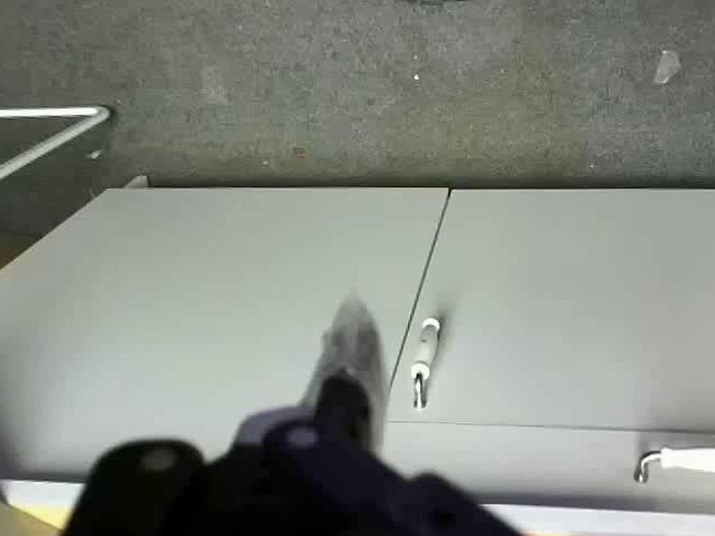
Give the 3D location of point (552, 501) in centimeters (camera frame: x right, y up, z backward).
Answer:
(16.3, -19.5, -66.4)

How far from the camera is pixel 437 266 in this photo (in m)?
1.13

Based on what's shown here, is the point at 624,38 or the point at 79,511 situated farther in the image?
the point at 624,38

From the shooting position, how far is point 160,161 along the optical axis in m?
1.59

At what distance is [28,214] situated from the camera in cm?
170.6

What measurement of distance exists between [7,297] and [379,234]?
21.42 inches

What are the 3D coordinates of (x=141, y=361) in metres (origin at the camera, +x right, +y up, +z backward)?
(-0.253, -0.111, -0.981)

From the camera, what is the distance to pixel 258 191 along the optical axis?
5.007ft

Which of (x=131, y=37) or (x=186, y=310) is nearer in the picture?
(x=186, y=310)

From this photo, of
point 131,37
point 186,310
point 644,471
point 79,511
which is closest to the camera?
point 79,511

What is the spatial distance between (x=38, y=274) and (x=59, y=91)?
458 mm

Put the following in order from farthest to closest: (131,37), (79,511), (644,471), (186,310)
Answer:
(131,37) → (186,310) → (644,471) → (79,511)

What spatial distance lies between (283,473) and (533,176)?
1.38 meters

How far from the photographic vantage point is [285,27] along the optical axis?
4.686 ft

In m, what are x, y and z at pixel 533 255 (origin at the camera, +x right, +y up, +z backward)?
(0.248, 0.018, -1.127)

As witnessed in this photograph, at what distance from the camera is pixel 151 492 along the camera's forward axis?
0.336 ft

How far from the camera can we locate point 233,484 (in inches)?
4.48

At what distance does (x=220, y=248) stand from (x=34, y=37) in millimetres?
594

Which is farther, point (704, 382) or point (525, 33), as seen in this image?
point (525, 33)

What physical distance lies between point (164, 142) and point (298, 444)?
1.52 meters

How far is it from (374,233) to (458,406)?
50.4 centimetres

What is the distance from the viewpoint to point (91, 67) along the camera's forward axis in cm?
154.0

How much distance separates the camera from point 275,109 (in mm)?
1493
